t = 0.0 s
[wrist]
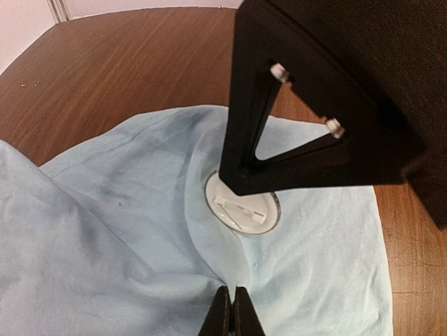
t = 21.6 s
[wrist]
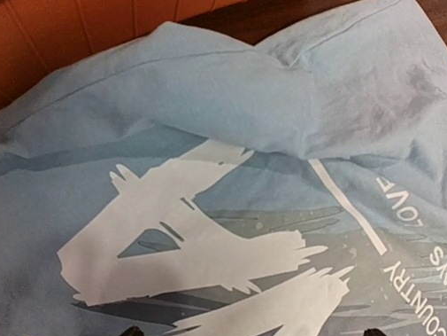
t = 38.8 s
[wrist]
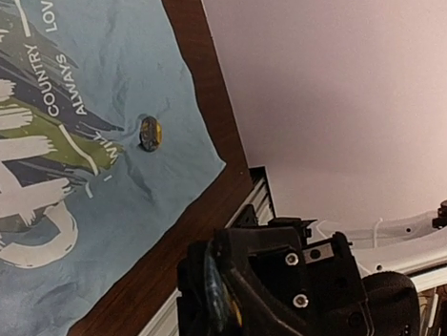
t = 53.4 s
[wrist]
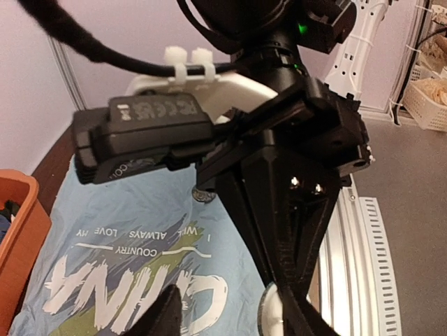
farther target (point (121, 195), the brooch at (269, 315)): point (121, 195)
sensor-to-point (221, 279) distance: 312 millimeters
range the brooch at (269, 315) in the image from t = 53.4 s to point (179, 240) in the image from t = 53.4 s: 272 millimeters
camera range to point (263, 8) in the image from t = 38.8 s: 594 millimeters
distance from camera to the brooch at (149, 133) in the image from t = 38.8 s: 386 millimeters
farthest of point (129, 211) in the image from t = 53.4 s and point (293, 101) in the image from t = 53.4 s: point (129, 211) in the image from t = 53.4 s
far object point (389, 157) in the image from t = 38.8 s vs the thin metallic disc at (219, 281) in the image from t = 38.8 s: point (389, 157) in the image from t = 38.8 s
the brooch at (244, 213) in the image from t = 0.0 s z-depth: 123 millimeters
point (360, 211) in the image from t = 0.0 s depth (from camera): 139 millimeters
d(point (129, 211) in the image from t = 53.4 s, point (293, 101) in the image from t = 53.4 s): 375 millimeters
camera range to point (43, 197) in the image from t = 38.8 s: 227 millimeters
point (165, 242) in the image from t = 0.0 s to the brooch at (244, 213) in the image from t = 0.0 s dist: 48 millimeters
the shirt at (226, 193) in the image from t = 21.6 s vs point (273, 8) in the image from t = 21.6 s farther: point (273, 8) in the image from t = 21.6 s
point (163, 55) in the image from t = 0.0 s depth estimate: 238 millimeters
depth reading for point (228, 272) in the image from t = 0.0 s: 116 millimeters
